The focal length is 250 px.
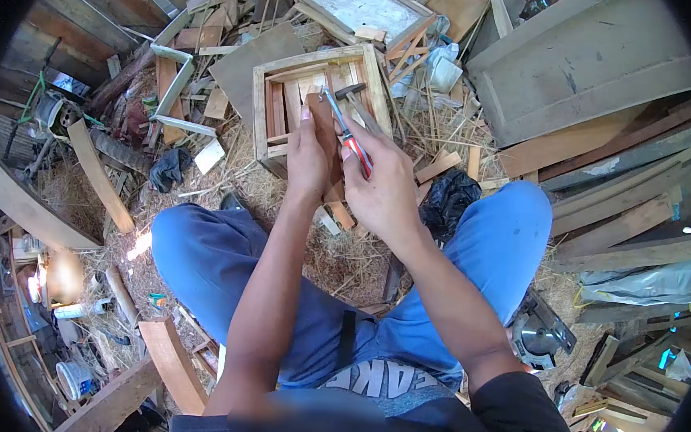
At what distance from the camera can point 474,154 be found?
71.8cm

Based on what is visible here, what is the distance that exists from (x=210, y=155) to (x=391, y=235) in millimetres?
798

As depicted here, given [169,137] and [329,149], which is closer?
[329,149]

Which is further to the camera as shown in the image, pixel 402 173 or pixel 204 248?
pixel 204 248

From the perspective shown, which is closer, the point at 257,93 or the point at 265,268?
the point at 265,268

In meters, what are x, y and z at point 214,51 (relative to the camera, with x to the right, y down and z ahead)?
(-0.417, -0.523, 0.576)

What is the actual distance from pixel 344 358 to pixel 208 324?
0.237 m

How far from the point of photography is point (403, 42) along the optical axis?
503mm

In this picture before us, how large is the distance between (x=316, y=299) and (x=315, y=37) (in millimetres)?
903

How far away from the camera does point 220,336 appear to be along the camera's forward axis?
316mm

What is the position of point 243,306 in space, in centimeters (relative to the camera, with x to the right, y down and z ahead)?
(-13.1, 11.6, 28.4)

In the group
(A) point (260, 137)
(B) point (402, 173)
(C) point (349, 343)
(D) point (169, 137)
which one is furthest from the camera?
(D) point (169, 137)

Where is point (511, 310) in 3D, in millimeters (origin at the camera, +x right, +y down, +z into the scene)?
(264, 151, 310)

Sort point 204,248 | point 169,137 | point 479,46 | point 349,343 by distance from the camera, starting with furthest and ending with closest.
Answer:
point 169,137 → point 479,46 → point 349,343 → point 204,248

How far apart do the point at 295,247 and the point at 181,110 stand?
2.913 feet

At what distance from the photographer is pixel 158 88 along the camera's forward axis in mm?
719

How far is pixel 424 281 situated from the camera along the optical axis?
26.6 cm

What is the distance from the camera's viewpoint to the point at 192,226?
0.945 ft

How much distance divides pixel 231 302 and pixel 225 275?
0.128 ft

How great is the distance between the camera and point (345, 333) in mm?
428

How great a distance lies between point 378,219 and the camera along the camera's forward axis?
0.254 m

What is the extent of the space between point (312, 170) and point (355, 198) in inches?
2.69

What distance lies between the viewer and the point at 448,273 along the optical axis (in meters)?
0.267
